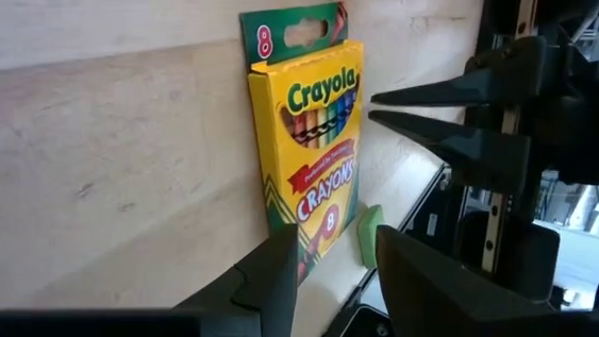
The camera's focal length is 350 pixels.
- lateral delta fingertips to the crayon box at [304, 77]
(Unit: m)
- 0.011 m to the left
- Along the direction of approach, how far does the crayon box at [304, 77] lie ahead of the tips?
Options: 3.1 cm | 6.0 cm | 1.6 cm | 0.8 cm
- 3.1 cm
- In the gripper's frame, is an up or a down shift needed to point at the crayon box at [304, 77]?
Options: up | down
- up
